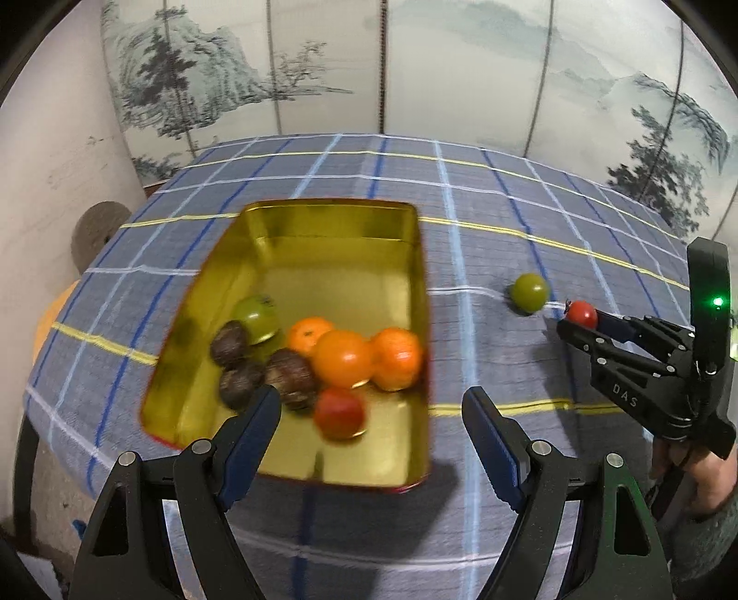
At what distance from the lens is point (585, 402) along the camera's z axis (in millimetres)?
179

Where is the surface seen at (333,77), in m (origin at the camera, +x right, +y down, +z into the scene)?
(-0.123, -0.790, 0.706)

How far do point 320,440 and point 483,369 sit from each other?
12.9 cm

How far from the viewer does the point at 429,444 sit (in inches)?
5.03

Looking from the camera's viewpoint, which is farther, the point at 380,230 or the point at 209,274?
the point at 380,230

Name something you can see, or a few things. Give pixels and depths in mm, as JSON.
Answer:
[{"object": "tin", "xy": [323, 222], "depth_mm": 276}]

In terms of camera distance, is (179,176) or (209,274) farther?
(179,176)

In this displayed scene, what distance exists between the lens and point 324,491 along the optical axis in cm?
15.0

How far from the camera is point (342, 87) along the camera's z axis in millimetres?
723

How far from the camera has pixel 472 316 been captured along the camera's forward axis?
0.230 m

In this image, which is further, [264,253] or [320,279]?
[264,253]

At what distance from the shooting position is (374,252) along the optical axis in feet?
0.915

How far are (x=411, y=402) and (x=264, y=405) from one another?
0.118 m

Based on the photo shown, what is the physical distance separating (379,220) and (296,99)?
94.6 centimetres

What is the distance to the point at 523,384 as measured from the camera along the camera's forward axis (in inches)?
7.55

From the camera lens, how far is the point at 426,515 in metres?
0.140

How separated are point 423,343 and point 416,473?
8.2 centimetres

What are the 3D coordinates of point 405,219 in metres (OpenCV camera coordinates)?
(0.034, -0.091, 0.264)
